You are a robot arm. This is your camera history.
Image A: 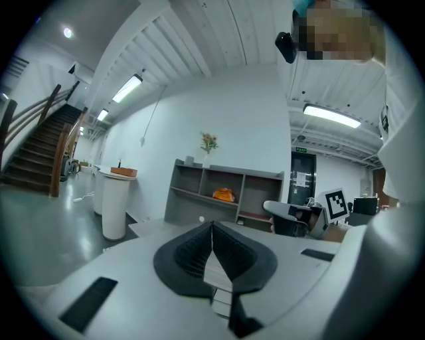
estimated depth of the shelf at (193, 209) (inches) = 35
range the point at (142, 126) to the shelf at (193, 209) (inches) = 71
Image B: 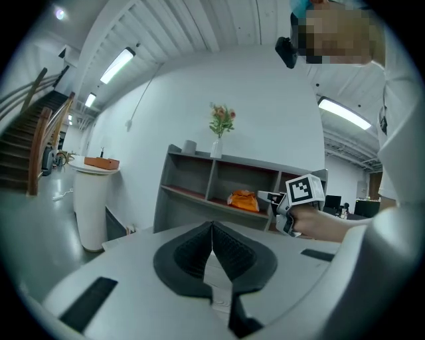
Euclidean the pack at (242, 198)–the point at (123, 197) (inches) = 51
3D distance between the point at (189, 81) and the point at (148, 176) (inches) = 41
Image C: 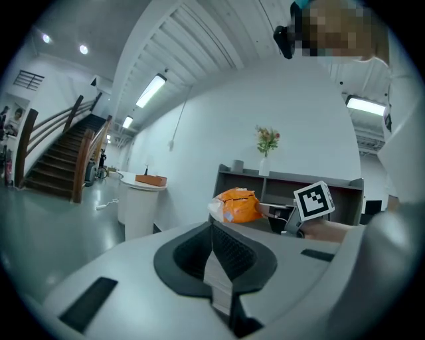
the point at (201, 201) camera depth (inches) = 36
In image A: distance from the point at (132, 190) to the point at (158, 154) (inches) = 31
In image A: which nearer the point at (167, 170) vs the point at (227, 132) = point at (227, 132)
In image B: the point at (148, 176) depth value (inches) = 32
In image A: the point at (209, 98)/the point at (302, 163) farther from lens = point at (302, 163)
